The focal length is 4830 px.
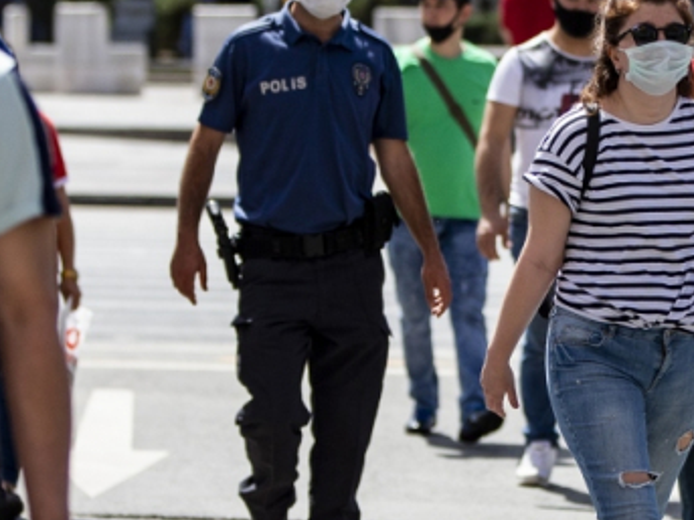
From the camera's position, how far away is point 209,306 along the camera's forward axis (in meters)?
29.3

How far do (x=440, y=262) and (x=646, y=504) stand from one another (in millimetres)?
3185

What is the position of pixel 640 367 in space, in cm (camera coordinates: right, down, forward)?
(72, 26, 1184)

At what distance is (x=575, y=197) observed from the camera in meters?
11.9

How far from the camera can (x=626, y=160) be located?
11911 mm

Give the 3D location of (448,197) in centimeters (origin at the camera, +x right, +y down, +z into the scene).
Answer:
(45, -28, 2167)

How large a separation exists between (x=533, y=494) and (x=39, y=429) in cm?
1184

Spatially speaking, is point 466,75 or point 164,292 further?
point 164,292

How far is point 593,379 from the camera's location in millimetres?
11789

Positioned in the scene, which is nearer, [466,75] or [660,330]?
[660,330]

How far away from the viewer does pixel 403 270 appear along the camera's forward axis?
73.3ft

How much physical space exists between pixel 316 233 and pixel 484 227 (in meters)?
4.75

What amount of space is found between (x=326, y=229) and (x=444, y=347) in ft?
40.2

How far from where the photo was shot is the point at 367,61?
14.8 metres

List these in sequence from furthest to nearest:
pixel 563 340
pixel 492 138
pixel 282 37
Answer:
pixel 492 138, pixel 282 37, pixel 563 340

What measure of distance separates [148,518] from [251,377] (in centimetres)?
316

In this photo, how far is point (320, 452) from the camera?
14778 mm

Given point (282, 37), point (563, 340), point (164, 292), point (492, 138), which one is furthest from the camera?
point (164, 292)

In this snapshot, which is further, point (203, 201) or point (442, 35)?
point (442, 35)

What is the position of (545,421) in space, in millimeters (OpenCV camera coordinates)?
(791, 646, 19256)

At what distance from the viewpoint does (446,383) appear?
24496 millimetres

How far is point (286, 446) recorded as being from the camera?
48.3 feet

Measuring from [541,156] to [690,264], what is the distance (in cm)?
46
